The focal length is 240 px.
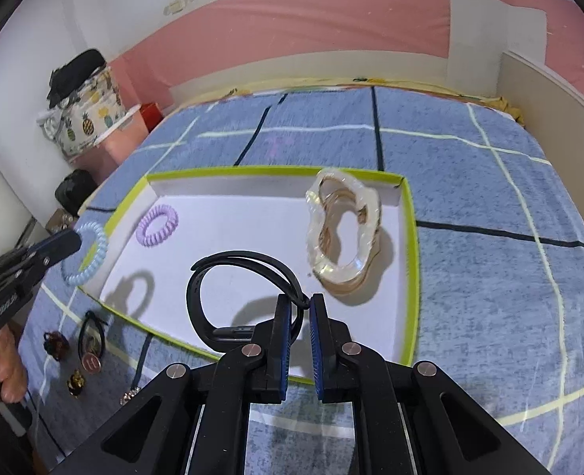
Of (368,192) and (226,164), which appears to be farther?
(226,164)

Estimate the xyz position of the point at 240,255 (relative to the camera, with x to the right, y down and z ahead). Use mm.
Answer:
(-26, 9, 119)

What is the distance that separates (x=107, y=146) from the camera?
38.58 inches

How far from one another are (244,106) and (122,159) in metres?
1.153

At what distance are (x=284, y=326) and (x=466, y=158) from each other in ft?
0.914

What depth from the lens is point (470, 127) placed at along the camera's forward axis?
0.847 ft

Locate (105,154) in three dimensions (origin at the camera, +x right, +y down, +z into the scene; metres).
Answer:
(-1.041, -0.466, 1.004)

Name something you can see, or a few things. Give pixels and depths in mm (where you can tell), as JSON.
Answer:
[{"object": "coiled hair tie", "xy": [158, 226]}, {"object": "shallow box", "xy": [412, 252], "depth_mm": 133}, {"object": "bed", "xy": [478, 196], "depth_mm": 186}]

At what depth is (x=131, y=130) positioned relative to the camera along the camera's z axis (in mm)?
1103

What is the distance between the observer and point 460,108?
28.3cm

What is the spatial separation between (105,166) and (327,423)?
155.5 cm

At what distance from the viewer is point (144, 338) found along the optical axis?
155 millimetres

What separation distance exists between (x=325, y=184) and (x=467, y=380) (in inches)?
6.46

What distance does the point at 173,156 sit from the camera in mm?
327

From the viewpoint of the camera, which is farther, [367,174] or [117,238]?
[117,238]

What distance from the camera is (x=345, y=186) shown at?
167mm

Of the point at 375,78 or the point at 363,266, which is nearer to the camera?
the point at 363,266

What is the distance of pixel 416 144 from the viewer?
0.248 metres
